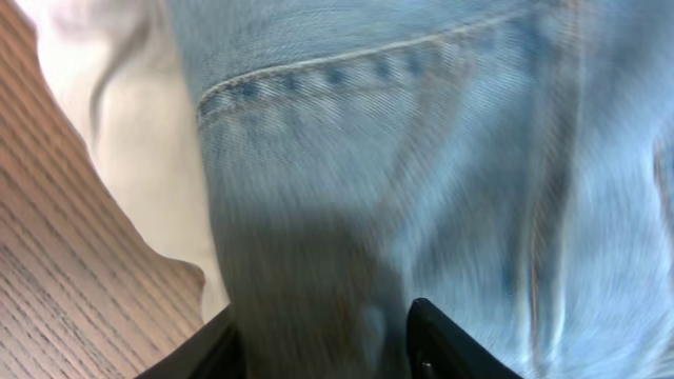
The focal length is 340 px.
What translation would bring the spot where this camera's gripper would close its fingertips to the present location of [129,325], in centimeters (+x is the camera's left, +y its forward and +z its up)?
(10.3, 7.3, -3.3)

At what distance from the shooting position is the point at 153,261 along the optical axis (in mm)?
170

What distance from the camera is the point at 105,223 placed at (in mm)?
164

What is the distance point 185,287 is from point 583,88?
24.2 cm

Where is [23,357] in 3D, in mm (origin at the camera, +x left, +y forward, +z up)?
(146, 157, -77)

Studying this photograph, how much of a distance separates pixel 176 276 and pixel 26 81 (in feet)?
0.366

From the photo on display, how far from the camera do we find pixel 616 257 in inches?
7.73

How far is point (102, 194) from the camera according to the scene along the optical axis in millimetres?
163

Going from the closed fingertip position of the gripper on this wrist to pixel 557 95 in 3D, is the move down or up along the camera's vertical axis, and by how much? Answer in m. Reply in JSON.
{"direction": "up", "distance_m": 0.087}

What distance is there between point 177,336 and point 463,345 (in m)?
0.159

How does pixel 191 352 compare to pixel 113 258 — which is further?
pixel 113 258

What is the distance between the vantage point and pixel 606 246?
196mm

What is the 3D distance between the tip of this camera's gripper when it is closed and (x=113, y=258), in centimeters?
13.0

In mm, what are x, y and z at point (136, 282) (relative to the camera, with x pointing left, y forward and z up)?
(101, 168, -46)

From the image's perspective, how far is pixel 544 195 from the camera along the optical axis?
18.7cm

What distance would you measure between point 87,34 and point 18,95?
0.047m

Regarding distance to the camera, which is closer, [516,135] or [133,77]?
[133,77]

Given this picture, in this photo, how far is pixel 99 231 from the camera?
0.163 metres

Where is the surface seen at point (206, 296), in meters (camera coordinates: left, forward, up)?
(0.068, 0.176, -0.055)

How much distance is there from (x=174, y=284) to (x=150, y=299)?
13mm

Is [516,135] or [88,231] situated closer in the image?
[88,231]

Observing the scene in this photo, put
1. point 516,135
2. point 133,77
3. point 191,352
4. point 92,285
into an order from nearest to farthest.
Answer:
1. point 191,352
2. point 133,77
3. point 92,285
4. point 516,135

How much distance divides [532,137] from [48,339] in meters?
0.264

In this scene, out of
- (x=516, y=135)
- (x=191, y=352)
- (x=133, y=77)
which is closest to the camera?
(x=191, y=352)

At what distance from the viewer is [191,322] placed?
176 millimetres

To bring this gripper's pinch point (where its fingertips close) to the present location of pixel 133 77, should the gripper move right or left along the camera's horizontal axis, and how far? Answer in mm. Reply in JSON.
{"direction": "left", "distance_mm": 86}

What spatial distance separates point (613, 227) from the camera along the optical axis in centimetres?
19.7
